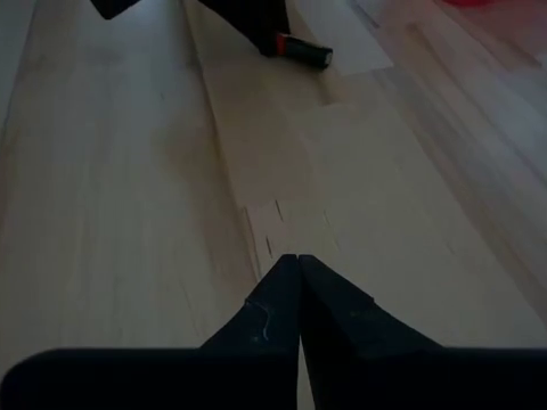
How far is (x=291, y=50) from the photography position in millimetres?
266

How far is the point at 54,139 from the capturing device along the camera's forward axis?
231 millimetres

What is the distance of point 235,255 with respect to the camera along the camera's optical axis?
0.178 metres

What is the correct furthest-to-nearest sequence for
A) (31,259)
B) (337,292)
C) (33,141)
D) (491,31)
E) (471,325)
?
1. (491,31)
2. (33,141)
3. (31,259)
4. (471,325)
5. (337,292)

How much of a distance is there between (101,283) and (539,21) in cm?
36.4

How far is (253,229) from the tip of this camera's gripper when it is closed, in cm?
7.9

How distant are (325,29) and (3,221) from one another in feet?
0.859

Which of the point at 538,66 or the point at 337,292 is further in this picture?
the point at 538,66

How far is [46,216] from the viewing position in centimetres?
19.4

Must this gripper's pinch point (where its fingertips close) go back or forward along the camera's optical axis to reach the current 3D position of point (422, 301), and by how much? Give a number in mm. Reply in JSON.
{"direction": "forward", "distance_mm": 53}

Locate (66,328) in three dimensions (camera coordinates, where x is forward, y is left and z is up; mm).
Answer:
(159, 91, -55)

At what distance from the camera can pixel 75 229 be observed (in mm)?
189

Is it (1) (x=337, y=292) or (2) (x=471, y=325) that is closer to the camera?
(1) (x=337, y=292)

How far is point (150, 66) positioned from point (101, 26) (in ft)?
0.279

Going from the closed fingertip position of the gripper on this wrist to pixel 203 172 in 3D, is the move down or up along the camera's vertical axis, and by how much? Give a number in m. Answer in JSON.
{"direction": "up", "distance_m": 0.037}

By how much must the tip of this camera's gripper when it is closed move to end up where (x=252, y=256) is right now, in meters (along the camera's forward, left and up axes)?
(0.068, 0.017, -0.006)

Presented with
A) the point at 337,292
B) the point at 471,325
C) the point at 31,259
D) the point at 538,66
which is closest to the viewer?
the point at 337,292

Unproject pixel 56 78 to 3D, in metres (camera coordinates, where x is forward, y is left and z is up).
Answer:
(0.271, 0.163, 0.096)

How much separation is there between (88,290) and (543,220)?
22.3 centimetres

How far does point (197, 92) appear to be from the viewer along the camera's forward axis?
25.4 cm

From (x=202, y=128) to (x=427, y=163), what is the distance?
136 mm

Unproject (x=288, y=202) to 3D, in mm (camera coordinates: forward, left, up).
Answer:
(196, -8, 1)

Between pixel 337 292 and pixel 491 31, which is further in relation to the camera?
pixel 491 31

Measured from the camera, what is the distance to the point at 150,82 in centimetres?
26.3

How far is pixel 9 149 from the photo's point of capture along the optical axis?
0.743ft

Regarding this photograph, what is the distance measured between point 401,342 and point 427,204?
149mm

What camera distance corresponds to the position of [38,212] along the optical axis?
197 mm
